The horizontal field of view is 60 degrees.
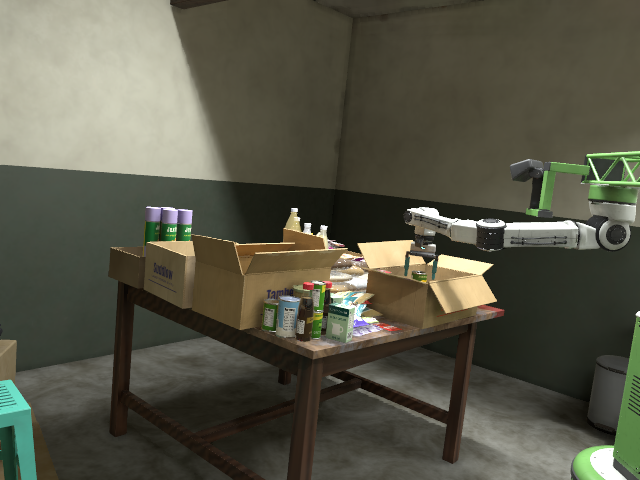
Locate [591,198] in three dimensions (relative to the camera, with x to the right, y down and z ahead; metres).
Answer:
(0.880, -0.134, 1.779)

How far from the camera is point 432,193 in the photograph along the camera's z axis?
4047mm

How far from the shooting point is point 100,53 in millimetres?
3013

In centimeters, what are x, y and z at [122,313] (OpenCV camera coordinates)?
(-83.0, 30.9, 230.6)

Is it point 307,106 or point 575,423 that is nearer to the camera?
point 575,423

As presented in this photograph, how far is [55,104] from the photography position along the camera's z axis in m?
2.880

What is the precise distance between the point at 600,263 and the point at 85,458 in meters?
2.938

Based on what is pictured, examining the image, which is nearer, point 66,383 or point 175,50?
point 66,383

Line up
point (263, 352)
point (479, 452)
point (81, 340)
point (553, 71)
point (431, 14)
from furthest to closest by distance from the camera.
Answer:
point (431, 14) > point (553, 71) > point (81, 340) > point (479, 452) > point (263, 352)

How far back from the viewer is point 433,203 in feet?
13.258

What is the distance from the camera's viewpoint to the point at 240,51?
12.175 ft

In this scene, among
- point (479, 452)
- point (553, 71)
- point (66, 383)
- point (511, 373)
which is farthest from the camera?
point (511, 373)

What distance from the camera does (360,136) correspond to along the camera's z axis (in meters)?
4.475

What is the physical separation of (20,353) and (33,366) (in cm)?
11.1

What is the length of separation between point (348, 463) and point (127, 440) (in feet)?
3.131

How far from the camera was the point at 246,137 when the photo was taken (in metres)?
3.864

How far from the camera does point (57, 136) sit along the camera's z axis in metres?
2.912

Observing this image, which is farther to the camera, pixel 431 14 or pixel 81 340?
pixel 431 14

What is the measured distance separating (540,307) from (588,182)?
1925 millimetres

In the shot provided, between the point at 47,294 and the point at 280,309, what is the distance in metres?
1.934

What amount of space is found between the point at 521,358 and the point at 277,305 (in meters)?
2.509

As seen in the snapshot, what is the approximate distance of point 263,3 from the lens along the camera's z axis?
12.443 feet

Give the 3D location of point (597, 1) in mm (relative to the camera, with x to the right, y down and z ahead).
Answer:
(1658, -1425, 3280)
